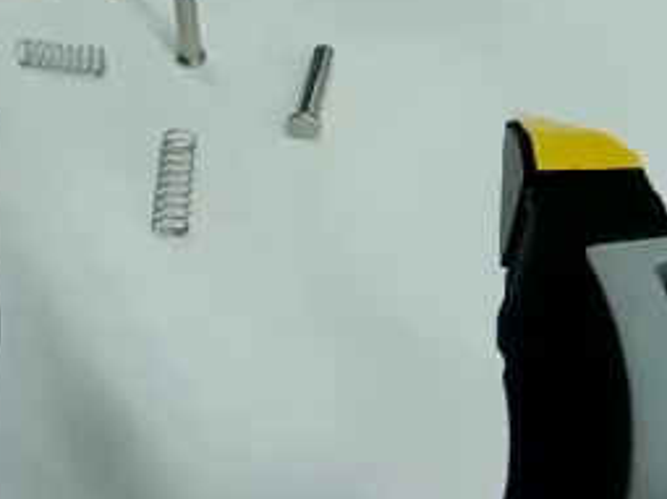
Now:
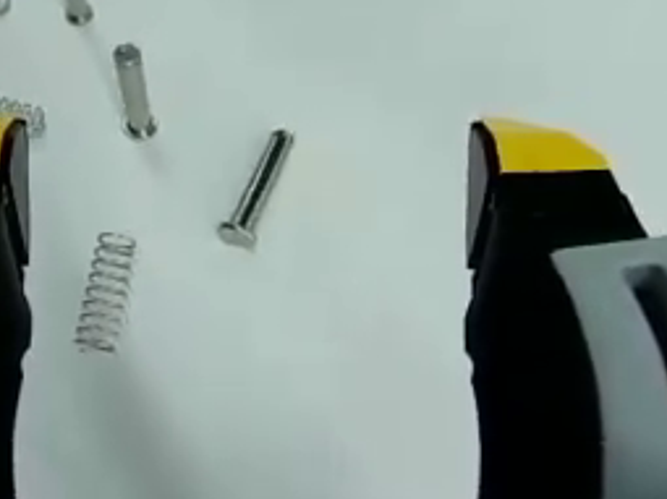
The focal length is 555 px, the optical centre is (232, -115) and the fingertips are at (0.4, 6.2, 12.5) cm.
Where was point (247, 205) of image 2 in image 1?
[295, 102]
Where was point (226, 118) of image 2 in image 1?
[271, 43]
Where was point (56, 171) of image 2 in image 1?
[115, 96]
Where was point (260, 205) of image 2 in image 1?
[314, 102]
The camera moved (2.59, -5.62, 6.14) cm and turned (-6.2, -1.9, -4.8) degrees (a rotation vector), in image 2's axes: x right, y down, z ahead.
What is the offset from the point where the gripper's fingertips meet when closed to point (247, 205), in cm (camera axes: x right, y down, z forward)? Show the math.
Same point in image 1: (295, 102)
Lens distortion: too large to triangulate
Depth ≈ 21.1 cm
Right of the camera ≈ 0.6 cm
Down from the camera ≈ 13.8 cm
Offset = (right, down, depth) - fingertips = (0.6, 13.8, 21.1) - (0.4, 6.2, 12.5) = (0.2, 7.6, 8.6) cm
Between the fingers? no
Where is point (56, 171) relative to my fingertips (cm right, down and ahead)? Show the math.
Same point in image 1: (115, 96)
Lens distortion: too large to triangulate
Depth ≈ 22.4 cm
Right of the camera ≈ -8.2 cm
Down from the camera ≈ 13.3 cm
Offset = (right, down, depth) - fingertips = (-8.2, 13.3, 22.4) - (0.4, 6.2, 12.5) = (-8.6, 7.1, 9.9) cm
Between the fingers? no
